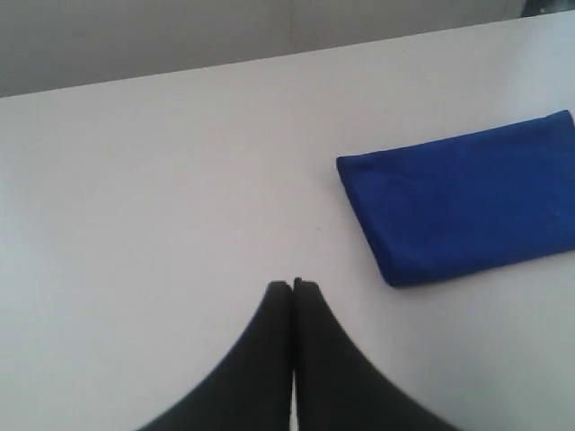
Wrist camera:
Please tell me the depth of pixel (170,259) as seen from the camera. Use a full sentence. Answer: The distance from the camera to pixel (170,259) is 45.2 cm.
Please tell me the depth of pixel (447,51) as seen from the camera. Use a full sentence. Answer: The distance from the camera to pixel (447,51) is 70.2 cm.
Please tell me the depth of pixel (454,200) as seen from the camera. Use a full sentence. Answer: The distance from the camera to pixel (454,200) is 47.2 cm.
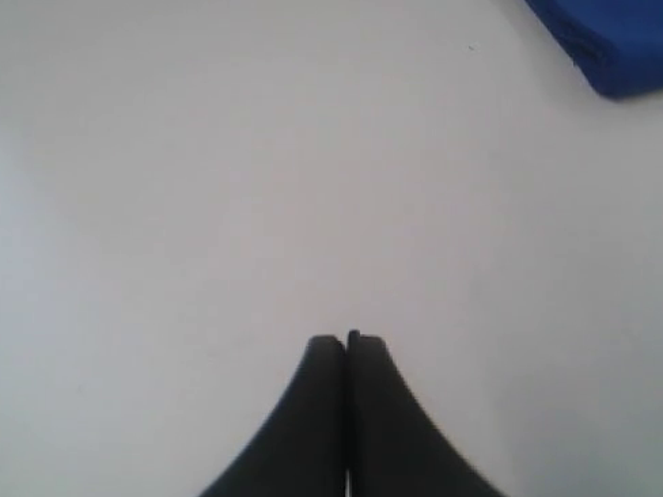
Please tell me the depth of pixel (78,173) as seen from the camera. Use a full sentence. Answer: The distance from the camera to pixel (78,173) is 40.4 cm.
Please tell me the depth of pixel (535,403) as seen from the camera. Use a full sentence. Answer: The distance from the camera to pixel (535,403) is 24.1 cm.
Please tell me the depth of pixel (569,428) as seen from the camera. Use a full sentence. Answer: The distance from the camera to pixel (569,428) is 23.2 cm.
